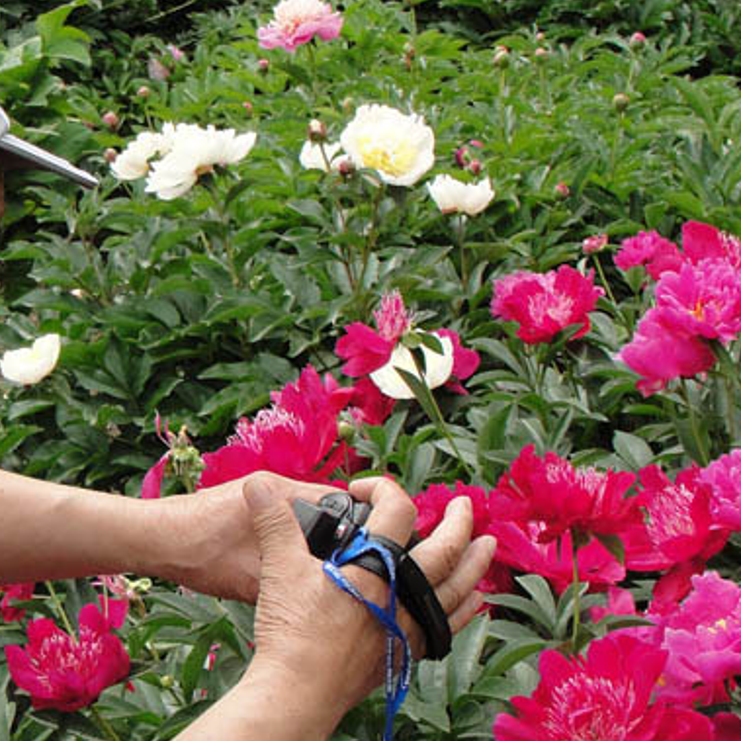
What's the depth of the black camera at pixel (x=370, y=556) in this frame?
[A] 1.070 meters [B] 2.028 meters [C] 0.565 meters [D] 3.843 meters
[A]
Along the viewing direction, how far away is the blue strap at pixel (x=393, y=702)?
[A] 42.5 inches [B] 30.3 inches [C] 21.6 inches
[A]
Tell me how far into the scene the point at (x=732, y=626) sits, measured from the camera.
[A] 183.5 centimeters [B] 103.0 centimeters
[B]
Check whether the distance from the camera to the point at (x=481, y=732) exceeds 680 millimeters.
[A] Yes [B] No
[A]
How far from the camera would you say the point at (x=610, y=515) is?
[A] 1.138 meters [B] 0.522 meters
[A]
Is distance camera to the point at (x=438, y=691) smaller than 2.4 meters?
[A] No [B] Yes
[B]
